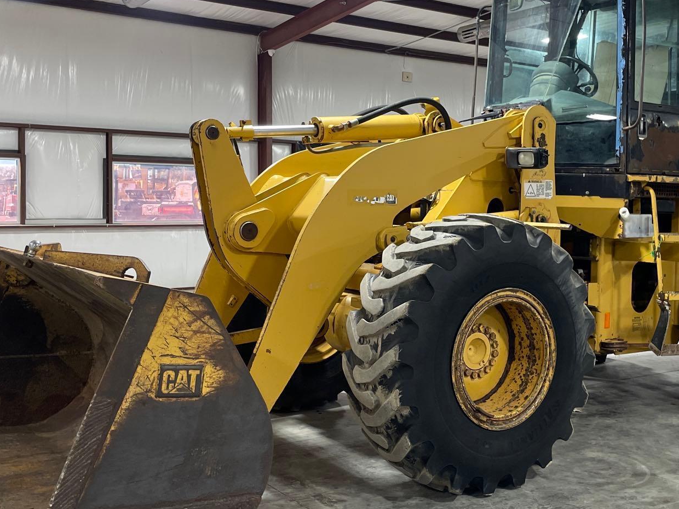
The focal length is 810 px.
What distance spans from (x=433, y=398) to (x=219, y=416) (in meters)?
1.05

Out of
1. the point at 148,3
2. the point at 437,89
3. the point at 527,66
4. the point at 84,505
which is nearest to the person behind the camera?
the point at 84,505

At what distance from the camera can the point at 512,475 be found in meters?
3.92

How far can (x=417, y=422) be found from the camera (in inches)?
141

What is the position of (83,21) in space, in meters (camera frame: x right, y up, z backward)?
(-4.00, 3.67, -12.88)

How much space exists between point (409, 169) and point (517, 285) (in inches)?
33.0

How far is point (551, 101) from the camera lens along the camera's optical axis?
515 centimetres

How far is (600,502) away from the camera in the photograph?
3858mm

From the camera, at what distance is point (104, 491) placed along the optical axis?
282cm

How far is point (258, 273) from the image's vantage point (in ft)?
14.9

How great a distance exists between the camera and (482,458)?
3796mm

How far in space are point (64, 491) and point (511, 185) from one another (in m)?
2.96

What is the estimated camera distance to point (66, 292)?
13.5 ft

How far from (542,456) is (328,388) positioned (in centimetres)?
199

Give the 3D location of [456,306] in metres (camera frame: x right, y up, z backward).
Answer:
(0.54, -0.24, -3.70)

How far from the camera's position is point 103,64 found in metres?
13.1

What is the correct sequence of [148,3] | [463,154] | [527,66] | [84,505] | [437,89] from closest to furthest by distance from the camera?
[84,505] < [463,154] < [527,66] < [148,3] < [437,89]

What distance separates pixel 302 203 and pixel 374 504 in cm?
168

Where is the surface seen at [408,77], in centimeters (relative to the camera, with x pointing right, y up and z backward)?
(143, 368, -1661)

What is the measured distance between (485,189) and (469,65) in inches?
535

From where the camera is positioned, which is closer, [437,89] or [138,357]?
[138,357]

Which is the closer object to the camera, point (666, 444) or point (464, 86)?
point (666, 444)

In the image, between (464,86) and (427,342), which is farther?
(464,86)
